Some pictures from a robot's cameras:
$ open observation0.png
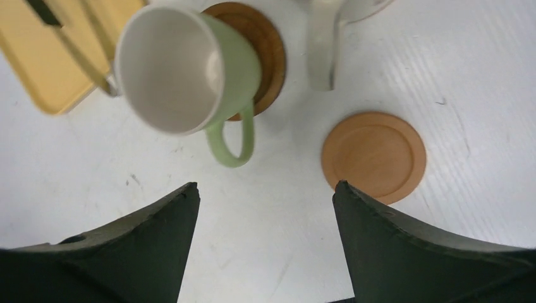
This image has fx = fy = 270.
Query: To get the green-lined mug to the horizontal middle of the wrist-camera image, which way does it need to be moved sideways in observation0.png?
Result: right
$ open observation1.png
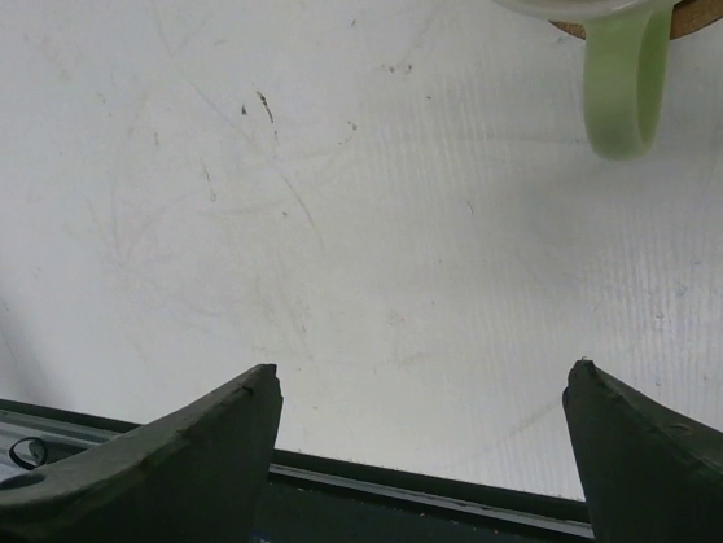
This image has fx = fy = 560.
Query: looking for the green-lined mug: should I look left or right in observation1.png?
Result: right
